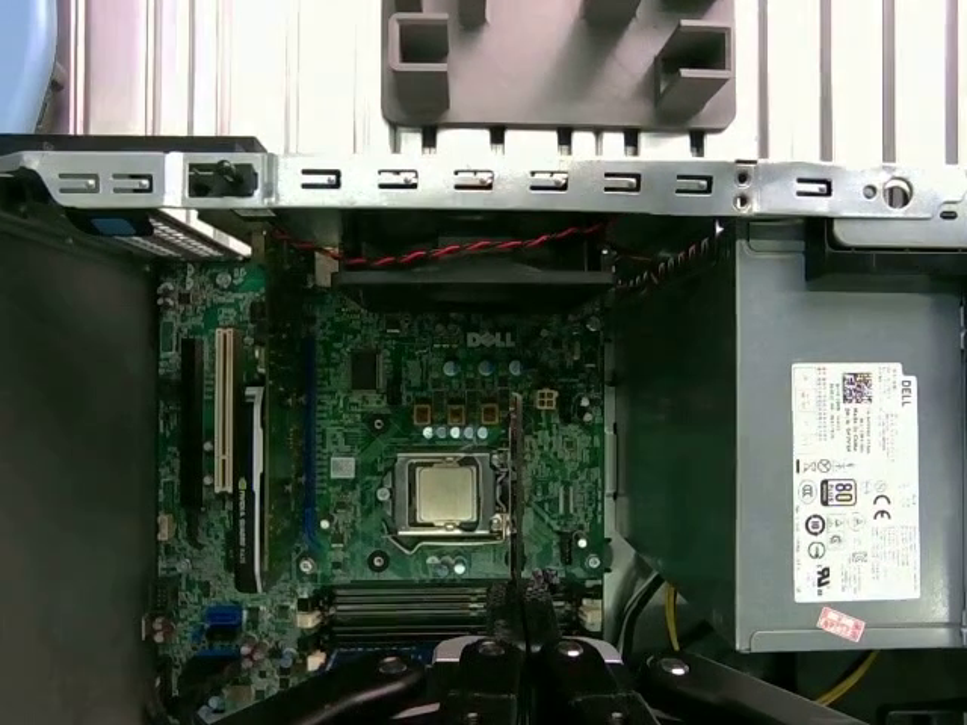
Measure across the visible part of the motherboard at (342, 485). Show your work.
Actual size ≈ 24.2 cm
Endpoints: (159, 485), (602, 485)
Size in pixels = 602 - 159 = 443 px
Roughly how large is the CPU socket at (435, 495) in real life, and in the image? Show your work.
Actual size ≈ 5.5 cm
Endpoints: (392, 497), (494, 493)
Size in pixels = √((494 - 392)² + (497 - 493)²) = 102 px
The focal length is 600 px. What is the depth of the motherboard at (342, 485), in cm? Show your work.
Distance = focal length × actual size / size in pixels = 600 × 24.2 / 443 = 32.8 cm
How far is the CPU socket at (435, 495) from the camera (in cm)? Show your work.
Distance = focal length × actual size / size in pixels = 600 × 5.5 / 102 = 32.4 cm
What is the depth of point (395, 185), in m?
0.173
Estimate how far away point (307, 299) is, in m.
0.318
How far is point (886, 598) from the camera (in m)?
0.193
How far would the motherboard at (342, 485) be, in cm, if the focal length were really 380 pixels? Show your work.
Distance = focal length × actual size / size in pixels = 380 × 24.2 / 443 = 20.8 cm
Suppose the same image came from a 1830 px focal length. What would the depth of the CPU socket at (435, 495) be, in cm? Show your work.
Distance = focal length × actual size / size in pixels = 1830 × 5.5 / 102 = 98.7 cm
